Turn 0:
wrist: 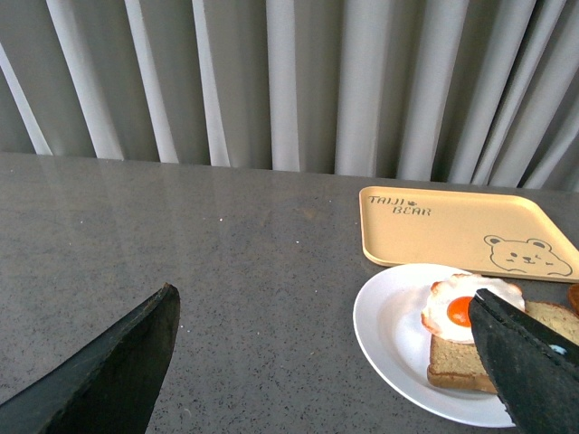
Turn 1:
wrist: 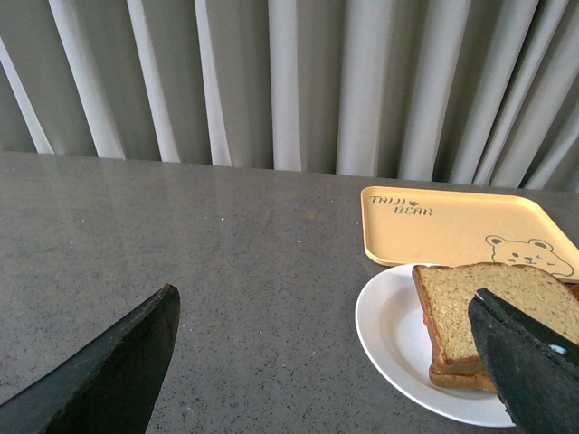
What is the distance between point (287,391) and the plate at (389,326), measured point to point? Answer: 0.131 meters
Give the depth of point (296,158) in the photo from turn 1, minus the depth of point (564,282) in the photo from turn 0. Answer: 0.268 meters
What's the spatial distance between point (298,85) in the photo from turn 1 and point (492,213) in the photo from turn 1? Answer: 0.399 meters
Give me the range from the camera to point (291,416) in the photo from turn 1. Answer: 0.311 meters
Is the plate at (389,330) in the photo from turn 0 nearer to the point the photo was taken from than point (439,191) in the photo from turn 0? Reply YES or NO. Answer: YES
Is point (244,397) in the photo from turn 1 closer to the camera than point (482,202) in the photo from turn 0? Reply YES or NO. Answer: YES
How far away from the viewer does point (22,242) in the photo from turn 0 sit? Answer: 0.538 meters
